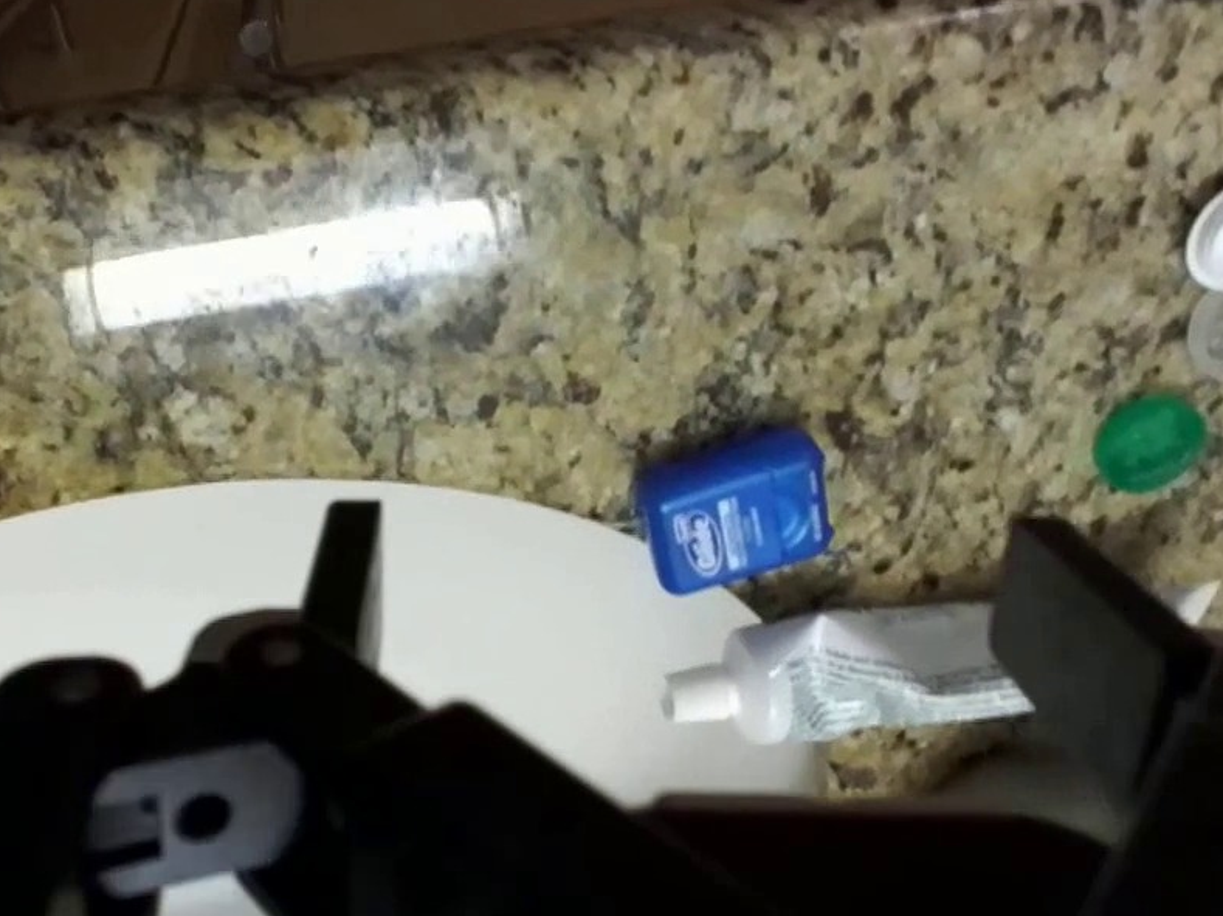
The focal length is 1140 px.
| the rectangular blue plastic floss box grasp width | 5.1 cm |
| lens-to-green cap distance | 34.9 cm |
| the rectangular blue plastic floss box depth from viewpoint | 31.6 cm |
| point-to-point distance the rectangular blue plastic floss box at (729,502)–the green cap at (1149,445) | 14.1 cm |
